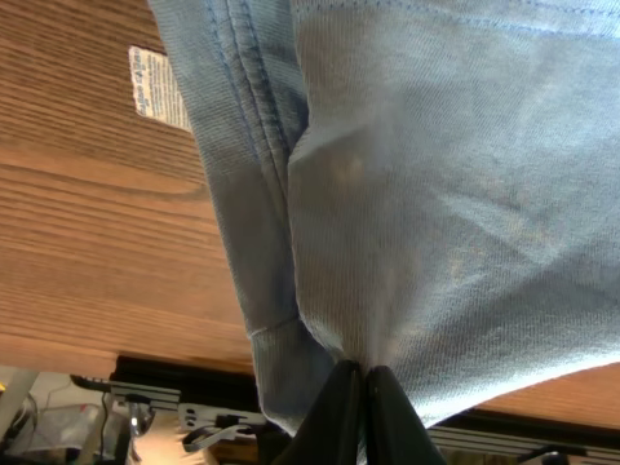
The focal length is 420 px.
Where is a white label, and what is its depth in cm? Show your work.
Pixel: (151, 84)
Edges: (142, 48), (164, 123)
Size in pixels = sqrt((164 - 142)^2 + (123 - 48)^2) = 78 px
Actual size ≈ 2.7 cm
Distance = focal length * actual size / size in pixels = 420 * 2.7 / 78 = 14.5 cm
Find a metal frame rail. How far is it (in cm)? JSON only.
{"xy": [171, 394], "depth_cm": 31.6}
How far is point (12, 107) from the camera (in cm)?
15.3
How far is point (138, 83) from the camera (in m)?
0.143
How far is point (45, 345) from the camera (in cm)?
30.7
